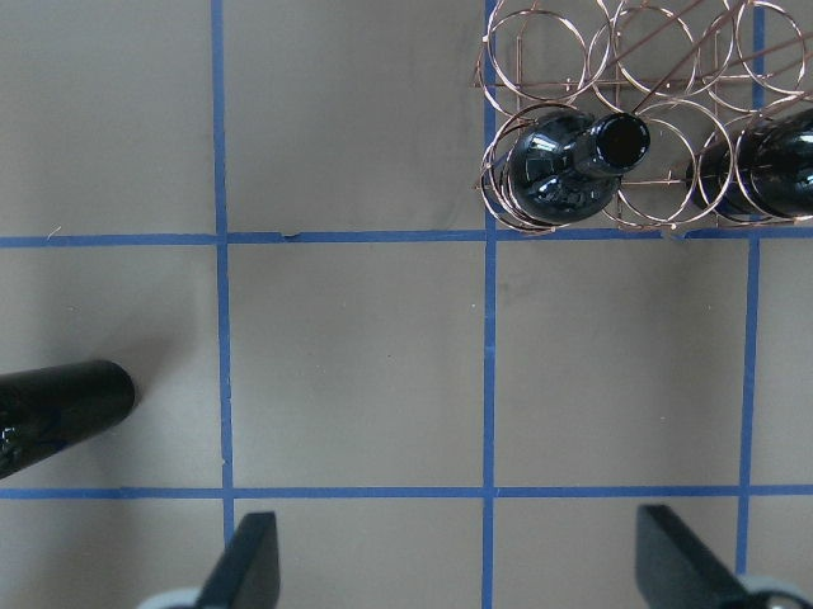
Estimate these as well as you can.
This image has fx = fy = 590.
Is the bottle located at (568,164) at a distance of less than 30 cm from the tips of the gripper fingers? True or false?
Answer: True
